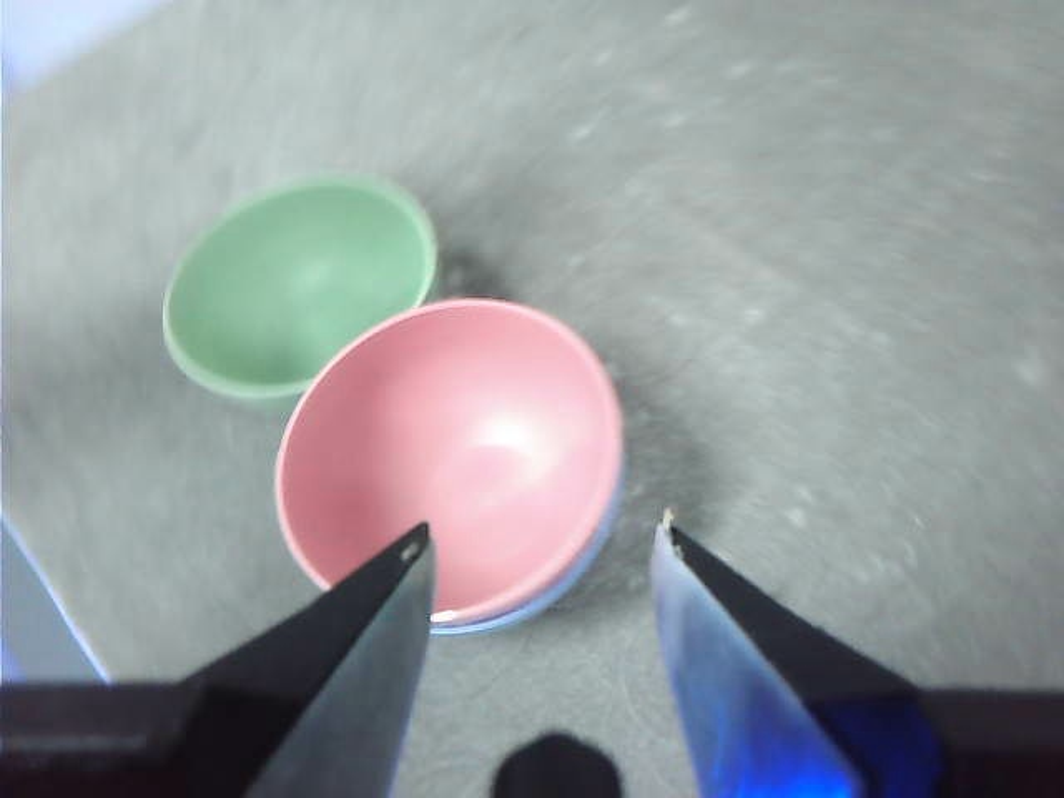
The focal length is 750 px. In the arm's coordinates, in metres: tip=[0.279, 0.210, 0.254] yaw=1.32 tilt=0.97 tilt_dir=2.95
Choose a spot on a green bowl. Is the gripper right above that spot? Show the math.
Green bowl: pixel (320, 258)
Where the gripper would land: (587, 757)
Error right in the picture ≈ -0.159 m
Error up in the picture ≈ 0.279 m
Picture right, in the arm's axes = (cos(yaw), sin(yaw)) = (cos(1.32), sin(1.32)) = (0.248, 0.969)
Picture up, in the arm's axes = (-sin(yaw), cos(yaw)) = (-0.969, 0.248)
Move = error right × picture right + error up × picture up = -0.159 × (0.248, 0.969) + 0.279 × (-0.969, 0.248) = (-0.310, -0.085) m
New position = tip + move = (0.279, 0.210) + (-0.310, -0.085) = (-0.031, 0.125) m
Distance to move = √((-0.310)² + (-0.085)²) = 0.321 m
Lined up (within 0.02 m)? 0.321 ≥ 0.02, so no
